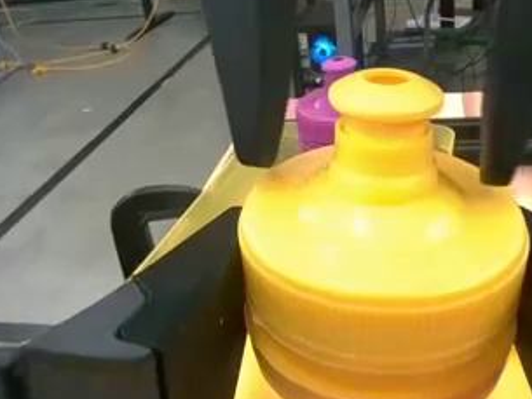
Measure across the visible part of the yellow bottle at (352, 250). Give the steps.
True size: about 4.1 cm
Edges: (240, 245), (526, 258)
Size in the image = sqrt((526 - 240)^2 + (258 - 245)^2) = 286 px
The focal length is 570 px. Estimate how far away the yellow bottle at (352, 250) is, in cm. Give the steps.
Depth = focal length * true size / size in the image = 570 * 4.1 / 286 = 8.2 cm
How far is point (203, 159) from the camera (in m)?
2.481
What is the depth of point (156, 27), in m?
4.542
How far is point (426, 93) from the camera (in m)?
0.081
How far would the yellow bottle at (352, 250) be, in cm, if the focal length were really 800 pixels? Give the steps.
Depth = focal length * true size / size in the image = 800 * 4.1 / 286 = 11.5 cm
